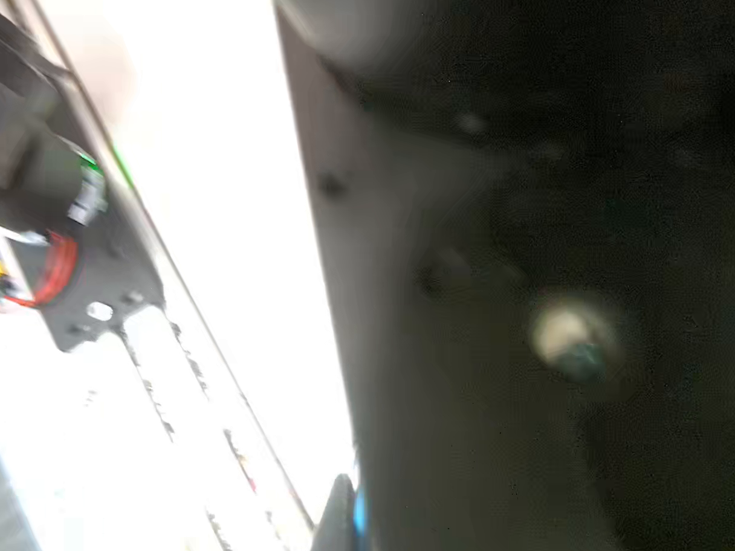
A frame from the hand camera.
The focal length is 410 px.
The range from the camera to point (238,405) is 26.5 centimetres.
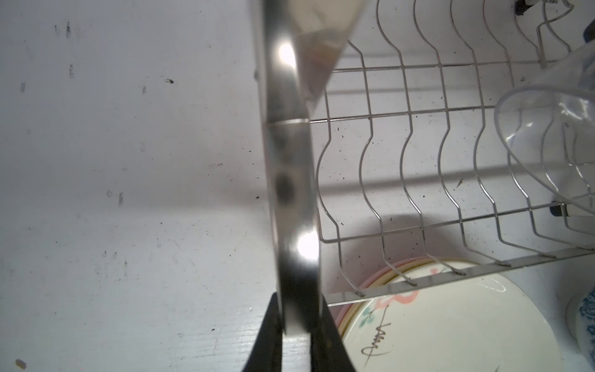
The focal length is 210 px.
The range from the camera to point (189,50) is 20.3 centimetres.
